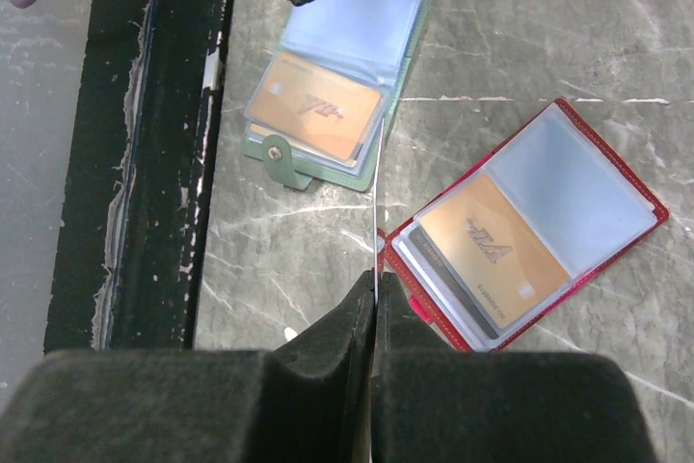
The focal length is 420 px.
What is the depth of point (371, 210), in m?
0.294
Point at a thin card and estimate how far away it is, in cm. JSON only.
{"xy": [375, 231], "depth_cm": 28.8}
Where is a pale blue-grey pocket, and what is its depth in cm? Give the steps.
Location: (569, 182)
Edges: (522, 132), (619, 250)
Size in the image = √((619 − 522)² + (250 − 132)²) = 153 px
Real size ≈ 9.4 cm
Depth = focal length × real size ÷ size in the image = 420 × 9.4 ÷ 153 = 25.8 cm
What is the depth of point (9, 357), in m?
0.321
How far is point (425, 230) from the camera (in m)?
0.271
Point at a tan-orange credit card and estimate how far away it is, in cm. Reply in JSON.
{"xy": [490, 246], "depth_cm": 26.5}
